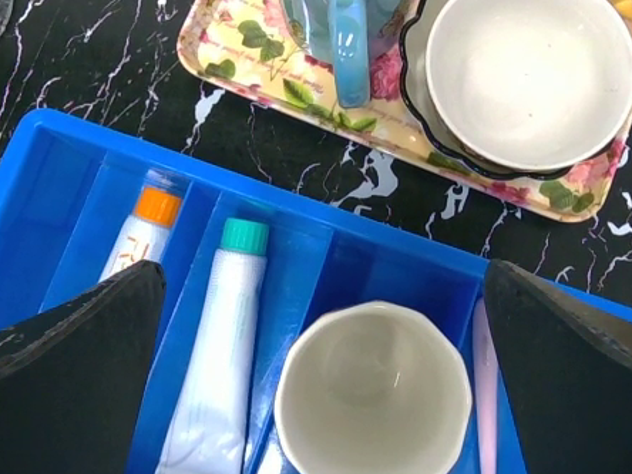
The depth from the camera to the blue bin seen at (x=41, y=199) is 32.0 cm.
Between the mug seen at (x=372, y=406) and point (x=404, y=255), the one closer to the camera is point (x=404, y=255).
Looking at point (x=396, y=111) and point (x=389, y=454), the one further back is point (x=396, y=111).
